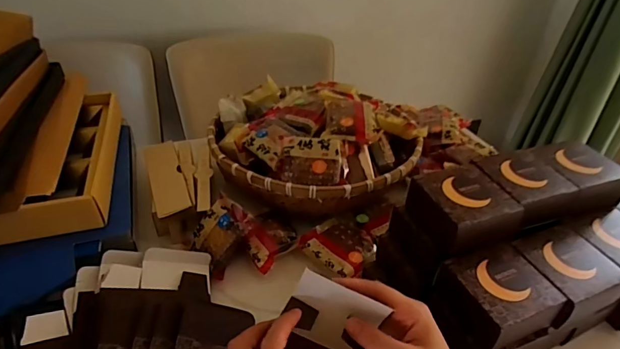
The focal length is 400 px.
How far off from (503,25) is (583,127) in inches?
28.17

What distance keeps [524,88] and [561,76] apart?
1.566ft

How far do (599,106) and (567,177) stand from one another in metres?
1.001

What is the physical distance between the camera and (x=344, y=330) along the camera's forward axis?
1.155 feet

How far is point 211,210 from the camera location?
57.4cm

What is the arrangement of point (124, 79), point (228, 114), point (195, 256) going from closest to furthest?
1. point (195, 256)
2. point (228, 114)
3. point (124, 79)

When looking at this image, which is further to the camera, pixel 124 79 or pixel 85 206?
pixel 124 79

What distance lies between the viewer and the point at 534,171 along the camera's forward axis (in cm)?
45.9

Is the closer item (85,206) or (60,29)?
(85,206)

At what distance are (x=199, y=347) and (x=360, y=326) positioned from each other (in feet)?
0.584

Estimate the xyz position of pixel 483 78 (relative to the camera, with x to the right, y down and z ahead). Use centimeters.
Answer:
(83.7, -46.3, 192.4)

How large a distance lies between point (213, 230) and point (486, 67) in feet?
5.757

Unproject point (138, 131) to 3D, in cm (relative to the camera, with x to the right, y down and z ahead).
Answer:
(-42.8, -10.8, 100.6)

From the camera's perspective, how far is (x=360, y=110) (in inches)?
24.52

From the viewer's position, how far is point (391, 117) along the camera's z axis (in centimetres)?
64.6

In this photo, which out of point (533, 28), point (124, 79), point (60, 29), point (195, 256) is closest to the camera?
point (195, 256)

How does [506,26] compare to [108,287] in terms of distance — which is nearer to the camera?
[108,287]

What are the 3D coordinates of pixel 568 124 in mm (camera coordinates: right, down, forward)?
(832, -161, 1276)

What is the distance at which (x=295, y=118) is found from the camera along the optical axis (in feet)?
2.098

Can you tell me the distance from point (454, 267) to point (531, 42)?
158.9 cm

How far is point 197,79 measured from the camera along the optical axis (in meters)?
1.039

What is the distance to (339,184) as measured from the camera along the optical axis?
56.6 cm

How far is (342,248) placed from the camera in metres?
0.563
